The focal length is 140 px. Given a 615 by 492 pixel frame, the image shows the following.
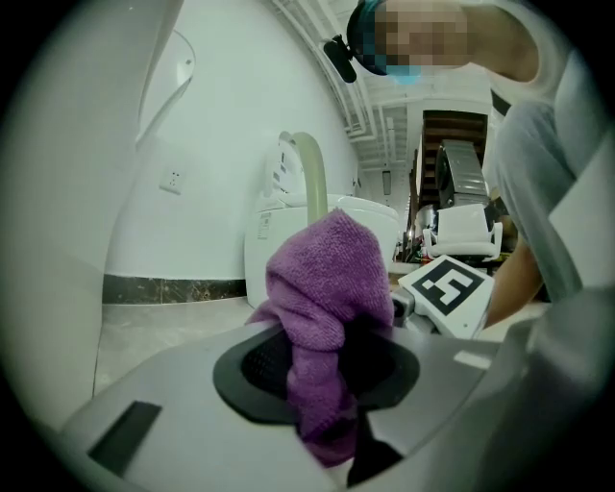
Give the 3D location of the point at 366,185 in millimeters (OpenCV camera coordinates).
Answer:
(1683, -1700, 3833)

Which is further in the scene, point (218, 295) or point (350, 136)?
point (350, 136)

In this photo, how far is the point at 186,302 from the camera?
44.6cm

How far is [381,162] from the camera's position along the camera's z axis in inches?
113.82

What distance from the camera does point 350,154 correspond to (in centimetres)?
235.9

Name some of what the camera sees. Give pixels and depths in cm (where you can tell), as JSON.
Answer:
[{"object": "brush", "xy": [309, 169]}, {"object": "cloth", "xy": [332, 308], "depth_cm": 7.2}]

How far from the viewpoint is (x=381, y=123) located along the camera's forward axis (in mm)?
1846

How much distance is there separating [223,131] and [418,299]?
2.830ft

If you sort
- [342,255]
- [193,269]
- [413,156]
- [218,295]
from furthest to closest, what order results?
[413,156] → [218,295] → [193,269] → [342,255]

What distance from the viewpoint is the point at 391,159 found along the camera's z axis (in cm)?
269.1

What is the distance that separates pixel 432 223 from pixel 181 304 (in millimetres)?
2846

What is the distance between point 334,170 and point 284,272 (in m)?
1.940

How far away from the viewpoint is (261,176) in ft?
2.451

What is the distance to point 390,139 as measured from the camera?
85.24 inches

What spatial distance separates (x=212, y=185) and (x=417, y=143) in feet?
11.230

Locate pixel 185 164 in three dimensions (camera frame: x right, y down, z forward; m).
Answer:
(-0.462, -0.305, 0.412)

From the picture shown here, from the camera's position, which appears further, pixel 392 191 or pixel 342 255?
pixel 392 191

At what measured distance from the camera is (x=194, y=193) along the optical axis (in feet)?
1.513
